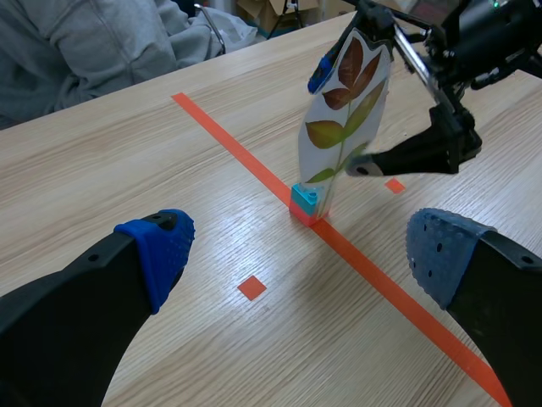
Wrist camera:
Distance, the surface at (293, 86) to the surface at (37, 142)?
Around 0.376 m.

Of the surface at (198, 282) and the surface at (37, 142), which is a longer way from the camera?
The surface at (37, 142).

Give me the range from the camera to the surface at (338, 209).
Around 0.379 m.

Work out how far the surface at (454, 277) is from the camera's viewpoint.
Around 0.091 m.

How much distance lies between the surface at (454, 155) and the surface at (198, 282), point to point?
Around 0.239 m.

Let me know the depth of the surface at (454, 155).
Around 0.218 m.

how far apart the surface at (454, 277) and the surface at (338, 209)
Around 0.289 m.

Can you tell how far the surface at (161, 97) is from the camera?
Around 0.505 m.

